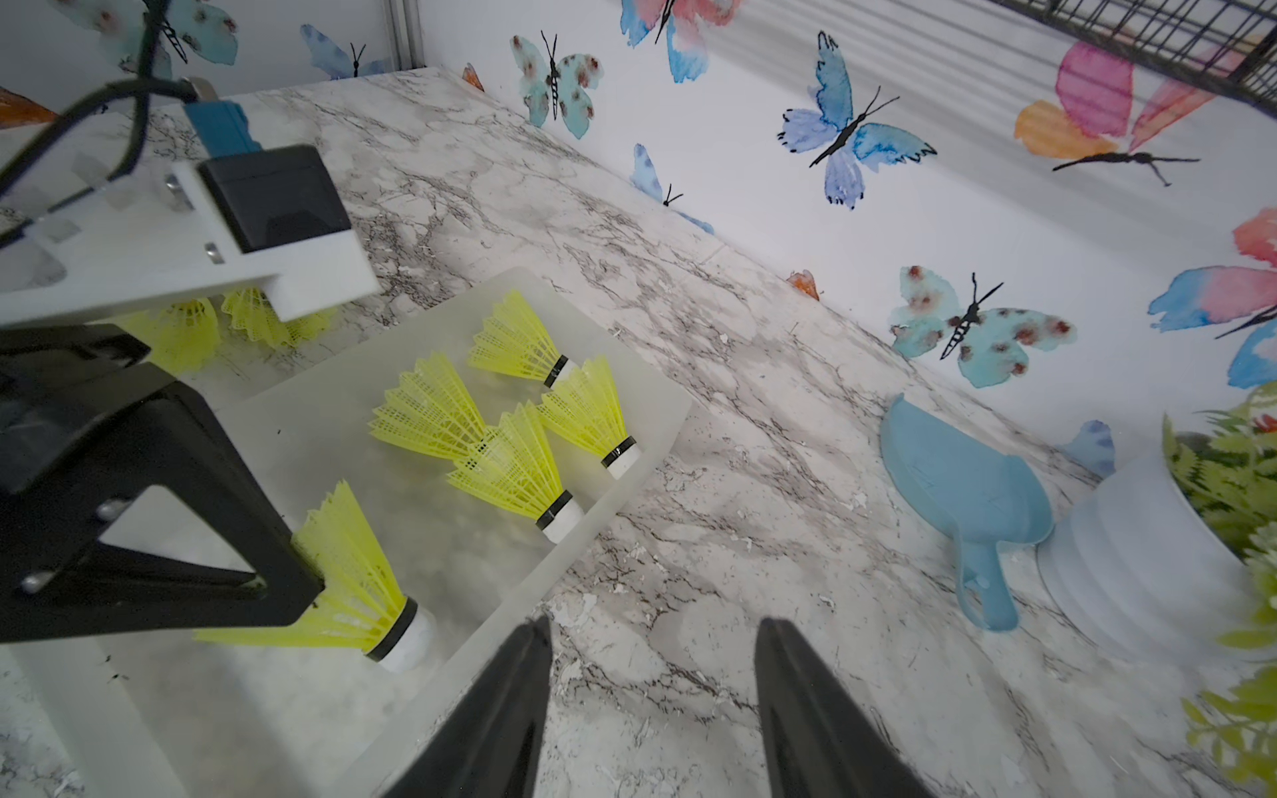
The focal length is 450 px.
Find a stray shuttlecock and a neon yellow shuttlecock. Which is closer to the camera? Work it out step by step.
Stray shuttlecock: pixel (578, 408), depth ≈ 28.4 cm
Neon yellow shuttlecock: pixel (427, 419), depth ≈ 25.2 cm
Comparison: 25.2 < 28.4
Answer: neon yellow shuttlecock
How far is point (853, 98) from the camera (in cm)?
40.2
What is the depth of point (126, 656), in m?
0.20
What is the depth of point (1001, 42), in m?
0.33
